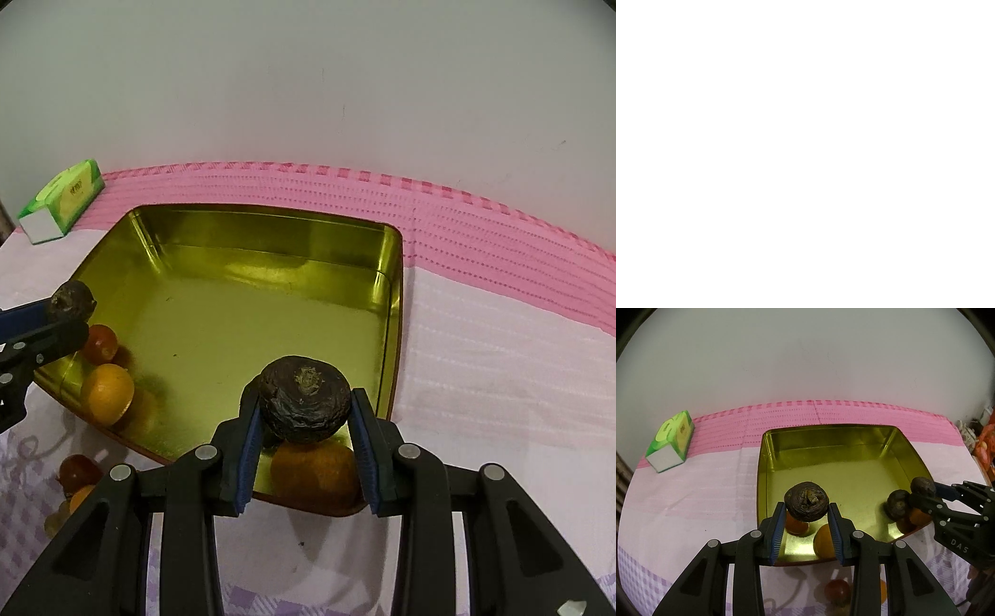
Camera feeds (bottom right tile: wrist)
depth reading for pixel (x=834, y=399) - 35.3 centimeters
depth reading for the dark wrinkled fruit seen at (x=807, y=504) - 11.0 centimeters
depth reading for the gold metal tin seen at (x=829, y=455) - 23.9 centimeters
